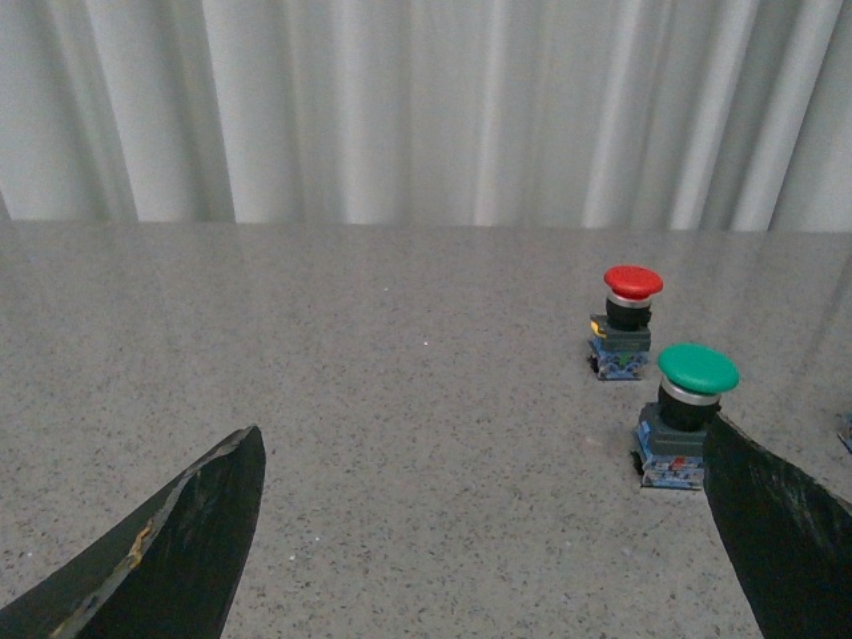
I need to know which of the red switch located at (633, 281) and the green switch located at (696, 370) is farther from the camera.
the red switch
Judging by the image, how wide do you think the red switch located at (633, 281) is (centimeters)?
3.7 cm
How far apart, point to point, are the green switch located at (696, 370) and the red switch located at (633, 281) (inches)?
4.0 in
